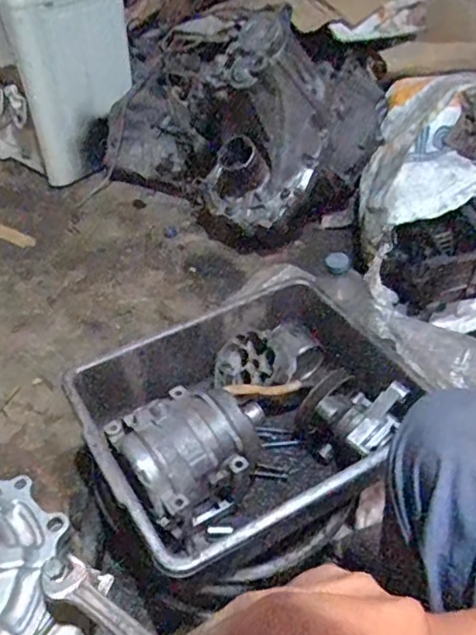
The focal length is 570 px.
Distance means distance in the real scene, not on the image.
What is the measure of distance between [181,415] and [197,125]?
2.574 feet

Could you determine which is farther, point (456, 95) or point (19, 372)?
point (456, 95)

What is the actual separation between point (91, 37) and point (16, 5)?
0.186 metres

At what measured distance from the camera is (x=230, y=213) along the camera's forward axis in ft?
4.076

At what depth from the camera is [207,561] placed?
0.546 m

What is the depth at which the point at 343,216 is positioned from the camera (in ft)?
4.525

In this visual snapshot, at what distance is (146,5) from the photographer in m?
1.490

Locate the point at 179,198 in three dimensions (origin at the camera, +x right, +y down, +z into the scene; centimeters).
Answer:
(-14.7, -29.8, 142.2)

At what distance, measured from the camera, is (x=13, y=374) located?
41.17 inches

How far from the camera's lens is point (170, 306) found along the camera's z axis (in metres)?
1.200

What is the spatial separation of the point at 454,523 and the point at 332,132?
0.973m

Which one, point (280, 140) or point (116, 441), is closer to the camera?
point (116, 441)

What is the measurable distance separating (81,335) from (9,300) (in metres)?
0.197

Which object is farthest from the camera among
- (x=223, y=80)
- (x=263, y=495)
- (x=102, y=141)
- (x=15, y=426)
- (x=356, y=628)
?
(x=102, y=141)

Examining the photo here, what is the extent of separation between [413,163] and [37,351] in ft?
2.672

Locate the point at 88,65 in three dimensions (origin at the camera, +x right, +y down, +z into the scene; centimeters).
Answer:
(-35.9, -60.5, 135.9)

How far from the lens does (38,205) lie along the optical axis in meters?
1.397

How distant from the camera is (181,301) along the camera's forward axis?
1214 mm

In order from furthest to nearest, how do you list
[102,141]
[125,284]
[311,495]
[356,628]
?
[102,141]
[125,284]
[311,495]
[356,628]

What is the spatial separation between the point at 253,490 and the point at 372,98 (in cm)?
97.1

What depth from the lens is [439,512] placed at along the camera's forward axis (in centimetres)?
41.0

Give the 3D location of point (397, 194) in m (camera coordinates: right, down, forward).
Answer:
(0.302, -0.234, 1.089)

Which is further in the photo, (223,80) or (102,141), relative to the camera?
(102,141)
